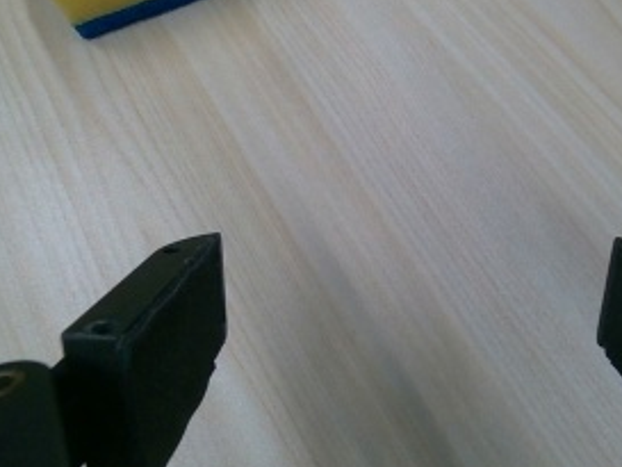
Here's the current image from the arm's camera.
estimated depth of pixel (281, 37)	18 centimetres
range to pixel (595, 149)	16 centimetres
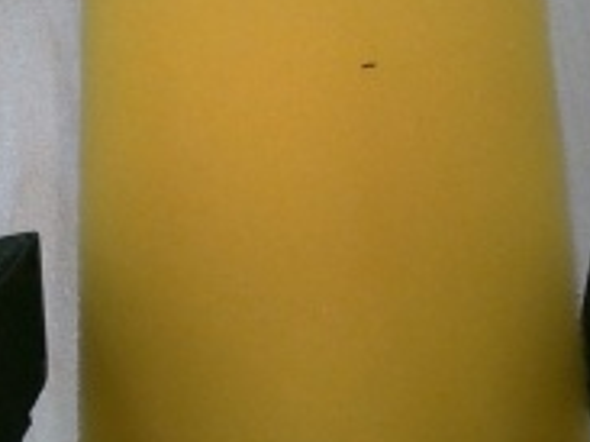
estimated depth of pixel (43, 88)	14 centimetres
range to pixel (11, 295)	8 centimetres
